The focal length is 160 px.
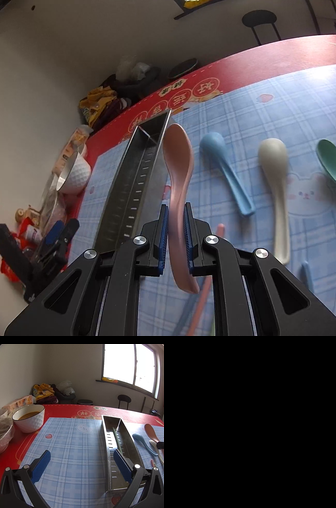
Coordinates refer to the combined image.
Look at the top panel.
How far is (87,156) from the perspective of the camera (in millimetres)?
600

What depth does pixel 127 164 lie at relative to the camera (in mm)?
296

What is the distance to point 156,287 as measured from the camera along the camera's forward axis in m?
0.159

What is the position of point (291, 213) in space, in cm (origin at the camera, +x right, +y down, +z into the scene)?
(12.0, 4.4, 11.7)

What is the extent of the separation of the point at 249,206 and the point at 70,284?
15.5 centimetres

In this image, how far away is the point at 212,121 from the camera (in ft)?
0.837

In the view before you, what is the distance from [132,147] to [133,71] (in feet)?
2.743

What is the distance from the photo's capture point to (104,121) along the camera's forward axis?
2.537ft

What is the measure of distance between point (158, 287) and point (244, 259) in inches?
5.87

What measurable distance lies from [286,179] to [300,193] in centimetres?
2.4

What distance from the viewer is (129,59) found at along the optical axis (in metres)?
0.835

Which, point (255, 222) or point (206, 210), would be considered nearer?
point (255, 222)

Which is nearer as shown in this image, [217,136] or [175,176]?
[175,176]

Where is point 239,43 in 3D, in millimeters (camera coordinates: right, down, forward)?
(483, -871, 772)

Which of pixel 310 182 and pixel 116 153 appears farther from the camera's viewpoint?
pixel 116 153

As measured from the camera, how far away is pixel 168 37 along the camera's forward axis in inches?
32.88

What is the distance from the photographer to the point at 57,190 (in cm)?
43.2
